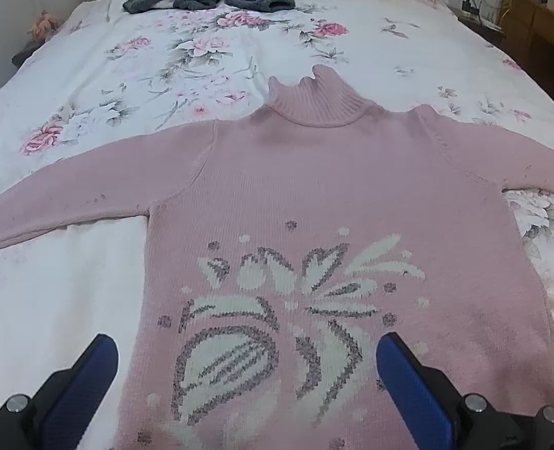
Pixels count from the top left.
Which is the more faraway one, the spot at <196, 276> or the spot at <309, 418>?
the spot at <196, 276>
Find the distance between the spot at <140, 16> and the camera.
~875 millimeters
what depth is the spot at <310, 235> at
~330 millimeters
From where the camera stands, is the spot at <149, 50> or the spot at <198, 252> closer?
the spot at <198, 252>
